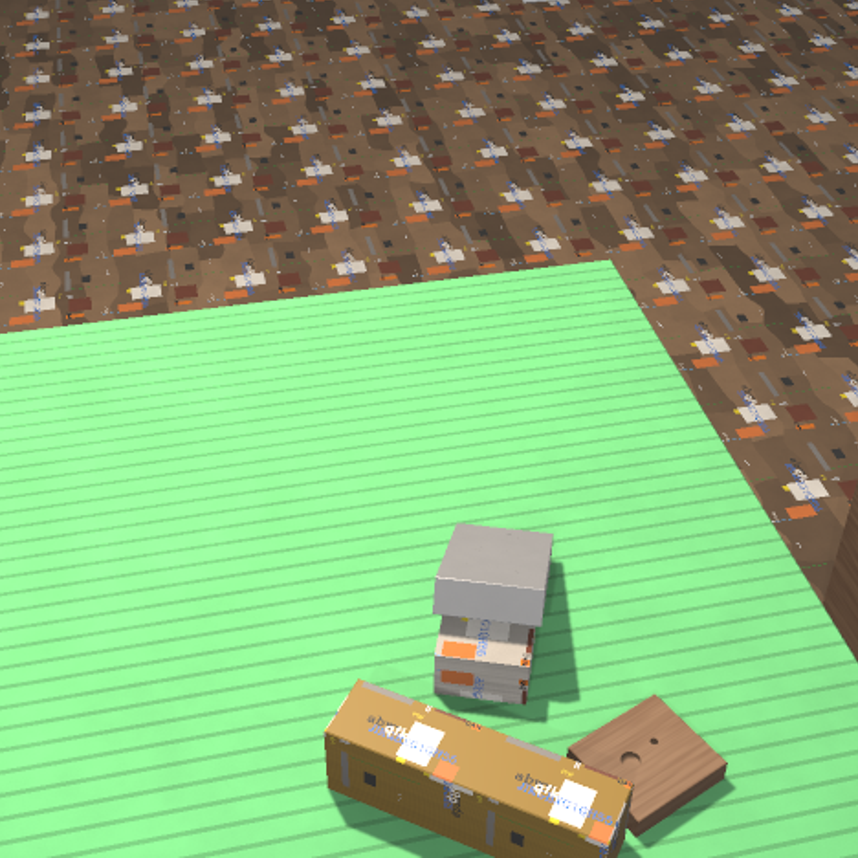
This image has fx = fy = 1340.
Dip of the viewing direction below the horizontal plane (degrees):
40
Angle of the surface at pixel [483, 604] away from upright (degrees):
26
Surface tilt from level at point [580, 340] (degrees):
0
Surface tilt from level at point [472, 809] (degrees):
90
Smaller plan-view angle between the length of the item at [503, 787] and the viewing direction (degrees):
65
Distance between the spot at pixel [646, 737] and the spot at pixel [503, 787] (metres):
0.12
